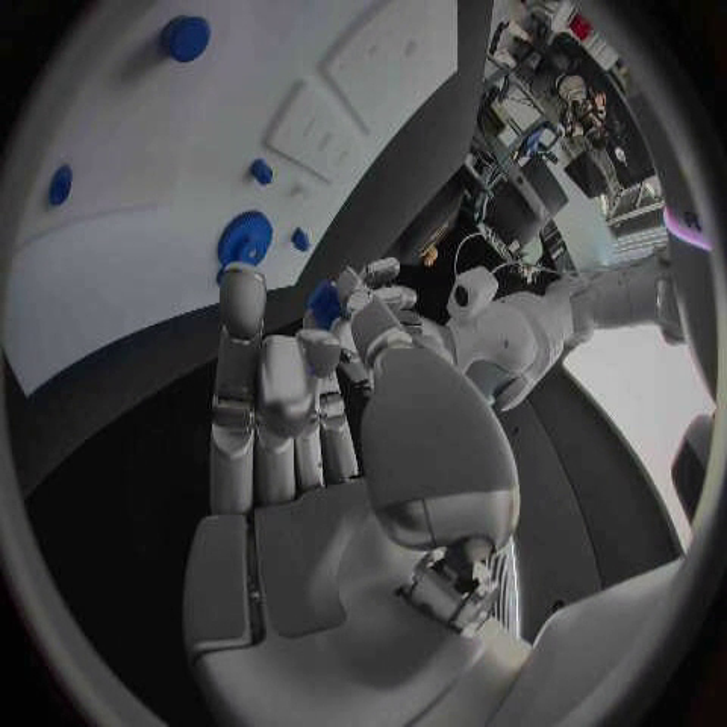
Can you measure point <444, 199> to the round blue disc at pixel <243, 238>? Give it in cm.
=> It comes to 140.0 centimetres.
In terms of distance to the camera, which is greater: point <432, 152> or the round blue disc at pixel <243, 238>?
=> Point <432, 152> is the more distant one.
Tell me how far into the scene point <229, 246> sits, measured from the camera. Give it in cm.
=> I'd estimate 15.7 centimetres.
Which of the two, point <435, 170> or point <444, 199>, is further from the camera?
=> Point <444, 199>.
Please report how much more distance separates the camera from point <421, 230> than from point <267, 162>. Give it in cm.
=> Roughly 110.9 centimetres farther from the camera.
